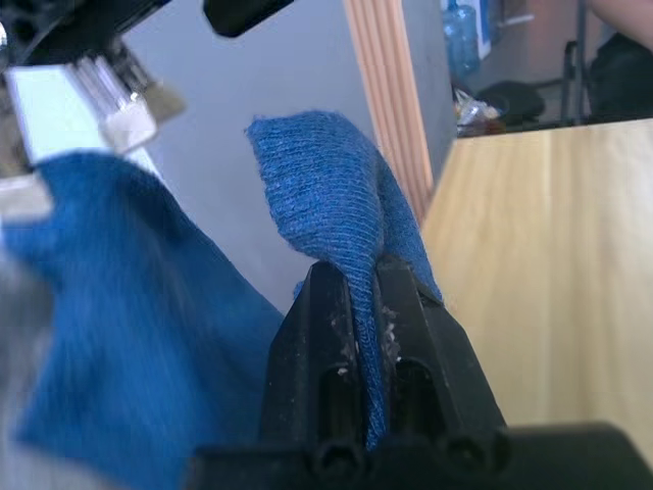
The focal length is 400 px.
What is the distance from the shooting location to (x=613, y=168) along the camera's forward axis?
33.5cm

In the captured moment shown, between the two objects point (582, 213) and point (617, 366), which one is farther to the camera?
point (582, 213)

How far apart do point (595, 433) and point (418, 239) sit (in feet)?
0.23

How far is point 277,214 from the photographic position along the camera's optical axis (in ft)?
0.30

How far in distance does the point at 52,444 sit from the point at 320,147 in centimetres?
8.7

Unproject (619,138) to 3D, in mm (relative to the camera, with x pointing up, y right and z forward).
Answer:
(94, 264, 364)

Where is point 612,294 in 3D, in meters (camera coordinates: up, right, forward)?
(-0.032, 0.174, 0.245)

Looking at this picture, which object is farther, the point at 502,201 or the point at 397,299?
the point at 502,201

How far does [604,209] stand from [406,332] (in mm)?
307

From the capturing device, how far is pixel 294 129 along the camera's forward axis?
0.09m

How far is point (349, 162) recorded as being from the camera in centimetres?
9.3

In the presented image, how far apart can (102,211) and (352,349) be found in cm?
6.9

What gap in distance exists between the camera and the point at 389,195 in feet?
0.36

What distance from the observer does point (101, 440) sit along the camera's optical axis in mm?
85

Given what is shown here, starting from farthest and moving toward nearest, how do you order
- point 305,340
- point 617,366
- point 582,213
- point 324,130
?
point 582,213
point 617,366
point 324,130
point 305,340

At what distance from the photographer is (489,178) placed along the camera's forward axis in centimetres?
37.5

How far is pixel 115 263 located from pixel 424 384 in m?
0.07

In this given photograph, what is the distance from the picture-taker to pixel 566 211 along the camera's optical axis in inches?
12.21

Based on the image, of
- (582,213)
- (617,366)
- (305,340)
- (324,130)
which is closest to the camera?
(305,340)

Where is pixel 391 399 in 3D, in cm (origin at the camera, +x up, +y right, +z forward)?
(-2.4, 0.9, 6.1)

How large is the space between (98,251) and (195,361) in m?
0.03

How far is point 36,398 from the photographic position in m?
0.09

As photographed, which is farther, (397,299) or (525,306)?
(525,306)
